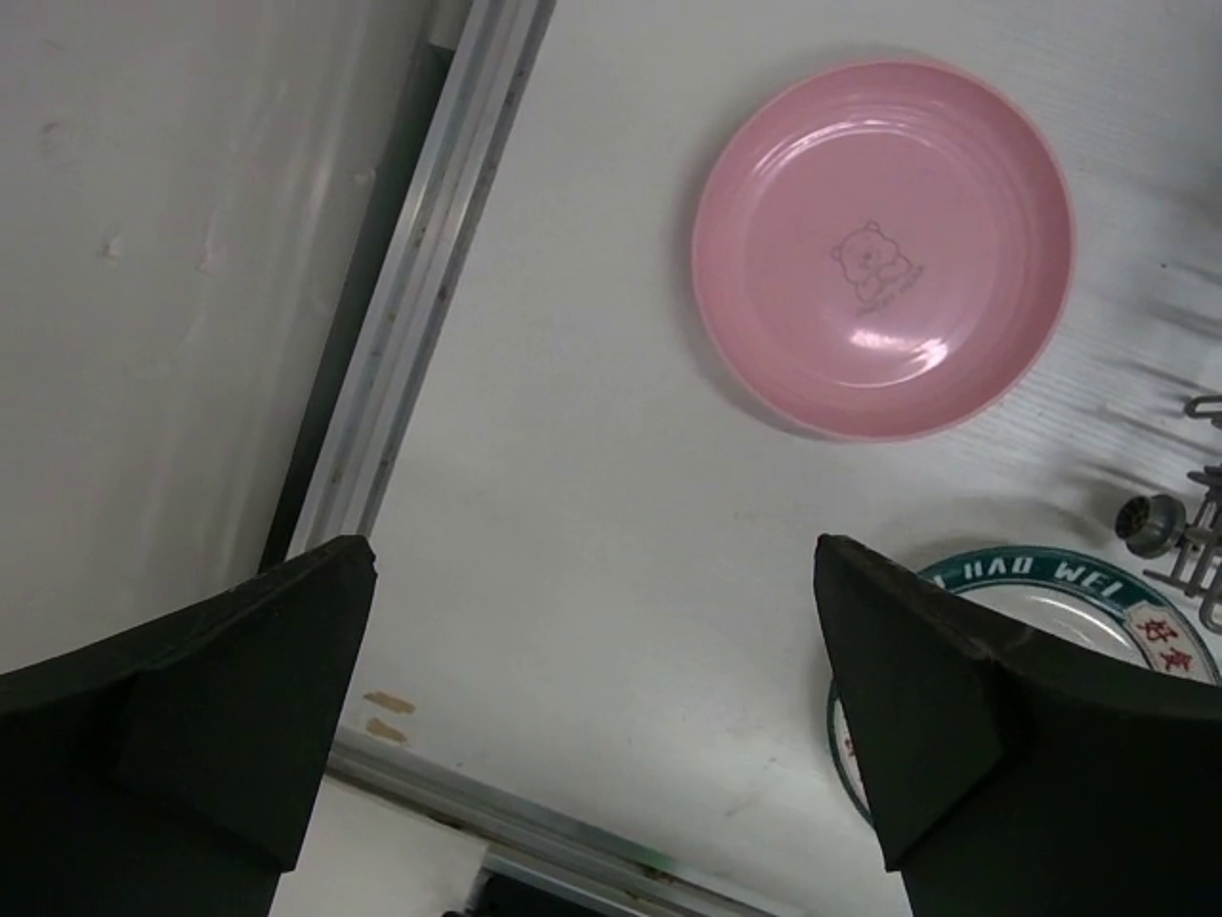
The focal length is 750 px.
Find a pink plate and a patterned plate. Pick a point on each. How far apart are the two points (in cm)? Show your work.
Pink plate: at (884, 243), depth ~ 41.1 cm
Patterned plate: at (1066, 593), depth ~ 41.9 cm
Offset in the image plane ~ 22.2 cm
Depth offset = 41.9 - 41.1 = 0.8 cm
Total distance = sqrt(offset in the image plane**2 + depth offset**2) = sqrt(22.2**2 + 0.8**2) = 22.2 cm
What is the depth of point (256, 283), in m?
0.392
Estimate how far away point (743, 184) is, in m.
0.407
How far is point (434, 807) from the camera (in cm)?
46.4
